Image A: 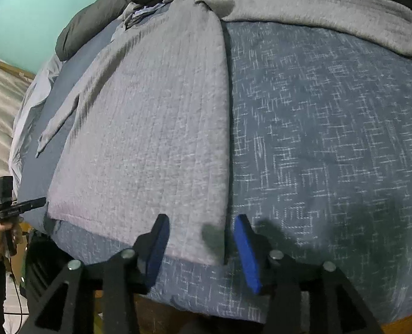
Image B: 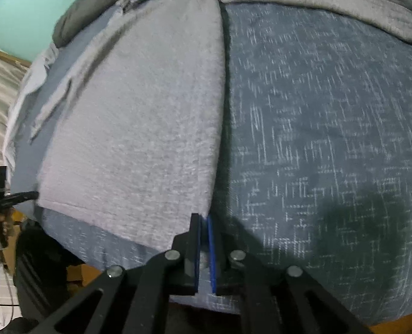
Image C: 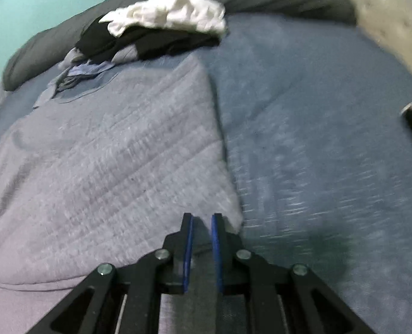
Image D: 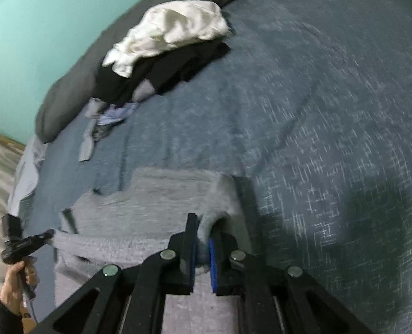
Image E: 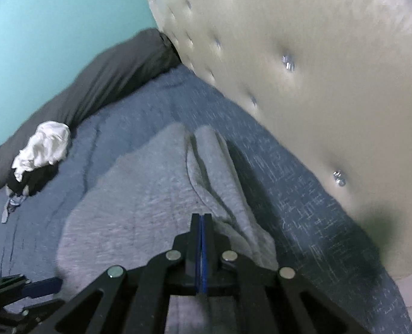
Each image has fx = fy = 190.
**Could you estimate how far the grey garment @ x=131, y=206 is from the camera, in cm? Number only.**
16.4

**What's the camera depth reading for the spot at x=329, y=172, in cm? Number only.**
18.1

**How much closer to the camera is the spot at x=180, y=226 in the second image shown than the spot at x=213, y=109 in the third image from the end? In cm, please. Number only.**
2.9

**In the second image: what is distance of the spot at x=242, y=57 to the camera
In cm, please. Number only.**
17.9

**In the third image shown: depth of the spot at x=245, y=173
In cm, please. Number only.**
15.6

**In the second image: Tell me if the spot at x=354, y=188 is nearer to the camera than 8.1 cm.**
no

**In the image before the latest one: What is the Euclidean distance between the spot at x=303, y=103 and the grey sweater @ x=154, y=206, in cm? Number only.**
22.2

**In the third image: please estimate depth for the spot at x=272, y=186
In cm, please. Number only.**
14.6

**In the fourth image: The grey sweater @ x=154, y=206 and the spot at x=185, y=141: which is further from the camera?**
spot at x=185, y=141

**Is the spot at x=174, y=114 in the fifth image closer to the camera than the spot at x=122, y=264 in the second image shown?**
no

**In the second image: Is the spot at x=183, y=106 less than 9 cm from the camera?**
no

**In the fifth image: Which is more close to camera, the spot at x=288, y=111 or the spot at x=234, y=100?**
spot at x=288, y=111

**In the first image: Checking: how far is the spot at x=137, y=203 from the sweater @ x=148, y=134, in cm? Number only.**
8.3

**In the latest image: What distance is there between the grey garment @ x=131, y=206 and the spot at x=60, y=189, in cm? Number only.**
45.9

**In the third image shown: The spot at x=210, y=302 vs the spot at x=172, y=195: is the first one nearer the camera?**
yes

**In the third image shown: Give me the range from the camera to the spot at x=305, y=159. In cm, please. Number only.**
15.4

